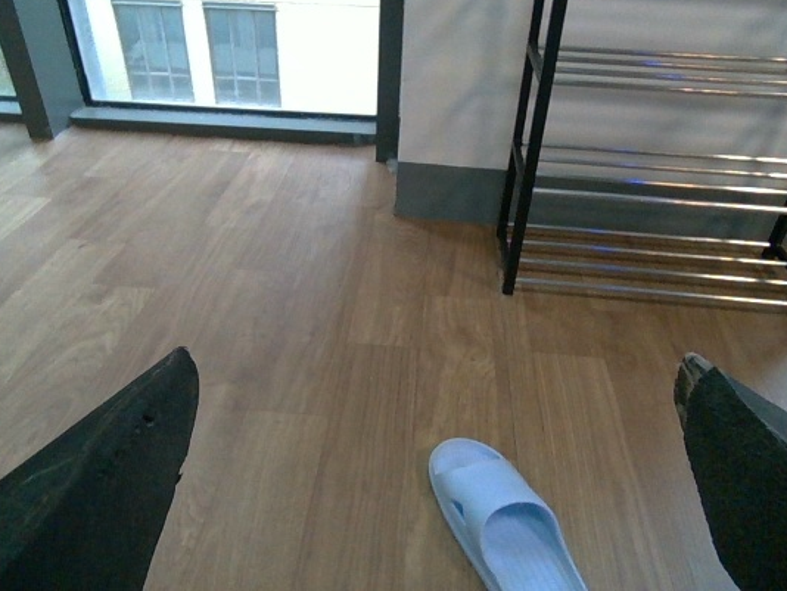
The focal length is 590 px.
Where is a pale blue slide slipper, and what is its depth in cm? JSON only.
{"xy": [507, 531], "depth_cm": 54.9}
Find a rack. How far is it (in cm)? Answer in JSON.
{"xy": [593, 260], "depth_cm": 99.9}
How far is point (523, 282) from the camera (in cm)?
91.7
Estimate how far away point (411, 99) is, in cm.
98.6
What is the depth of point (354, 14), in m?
1.435
